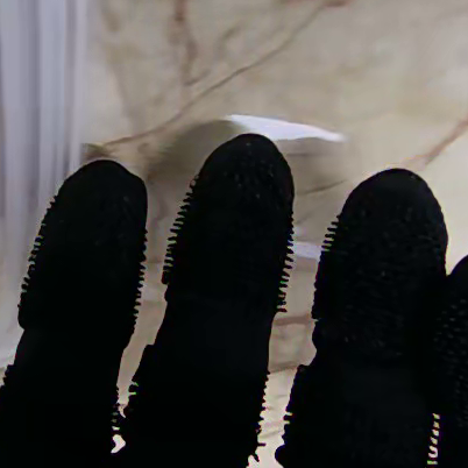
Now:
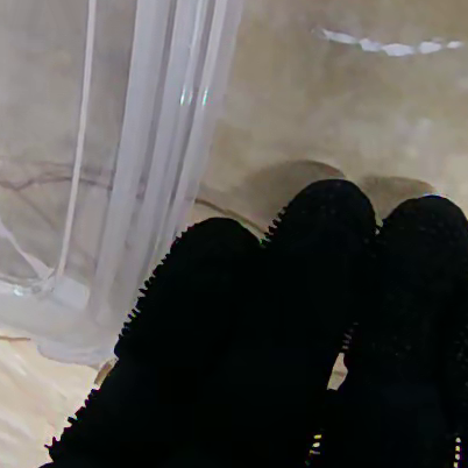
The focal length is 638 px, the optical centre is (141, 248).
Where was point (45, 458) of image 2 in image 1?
out of view
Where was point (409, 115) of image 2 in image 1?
out of view
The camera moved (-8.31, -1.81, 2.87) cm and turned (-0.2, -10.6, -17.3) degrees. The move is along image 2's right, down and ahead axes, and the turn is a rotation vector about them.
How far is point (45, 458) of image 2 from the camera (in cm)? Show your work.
In image 1: out of view, so can't triangulate
Depth ~ 26.3 cm
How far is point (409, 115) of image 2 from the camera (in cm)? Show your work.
In image 1: out of view, so can't triangulate
Depth ~ 10.6 cm
